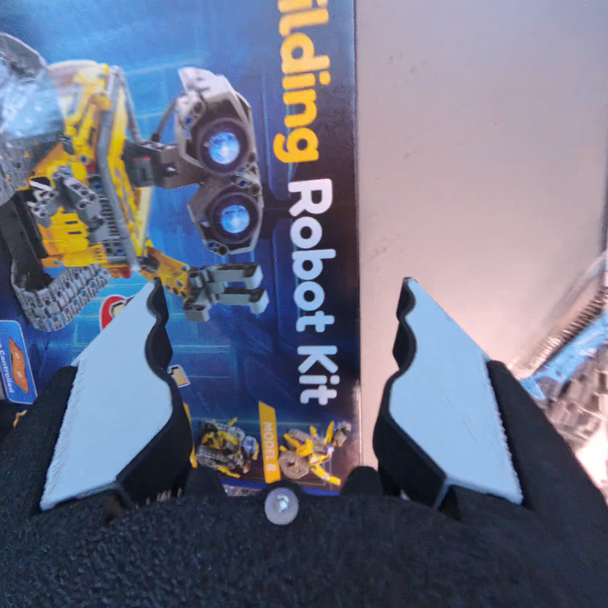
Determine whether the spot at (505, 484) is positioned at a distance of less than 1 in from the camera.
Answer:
nope
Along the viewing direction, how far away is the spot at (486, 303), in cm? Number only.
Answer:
18.7
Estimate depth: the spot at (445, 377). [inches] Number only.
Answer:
3.3
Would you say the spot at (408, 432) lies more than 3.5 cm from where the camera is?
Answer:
yep
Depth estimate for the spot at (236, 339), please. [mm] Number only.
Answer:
150
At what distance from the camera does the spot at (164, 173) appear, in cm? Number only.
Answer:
13.8
